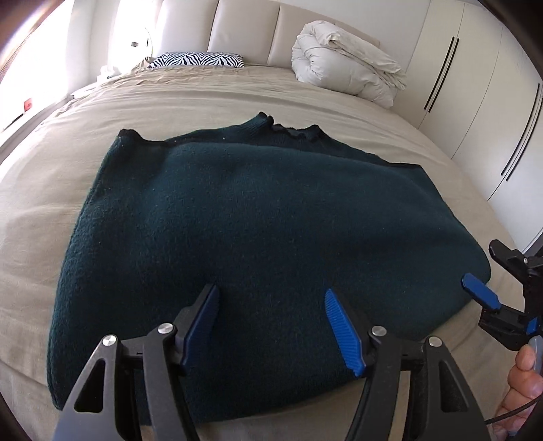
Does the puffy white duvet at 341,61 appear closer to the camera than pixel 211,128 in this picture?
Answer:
No
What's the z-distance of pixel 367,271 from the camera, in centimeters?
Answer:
14.0 centimeters
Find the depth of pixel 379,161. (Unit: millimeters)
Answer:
302 millimeters
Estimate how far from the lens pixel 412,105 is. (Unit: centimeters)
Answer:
143.3 centimeters
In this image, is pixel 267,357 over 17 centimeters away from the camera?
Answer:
No
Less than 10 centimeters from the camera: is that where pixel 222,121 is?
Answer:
No
